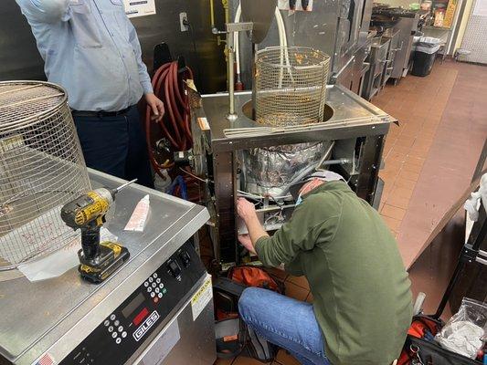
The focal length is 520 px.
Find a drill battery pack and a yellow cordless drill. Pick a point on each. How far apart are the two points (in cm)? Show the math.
Drill battery pack: pixel (102, 262), depth ≈ 120.9 cm
Yellow cordless drill: pixel (89, 228), depth ≈ 117.6 cm
Gap across the image ≈ 8.5 cm
Depth gap = 120.9 - 117.6 = 3.3 cm
Distance = sqrt(gap across the image^2 + depth gap^2) = sqrt(8.5^2 + 3.3^2) = 9.1 cm
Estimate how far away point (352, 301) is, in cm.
146.2
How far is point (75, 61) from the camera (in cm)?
173.8
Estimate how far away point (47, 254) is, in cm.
125.2
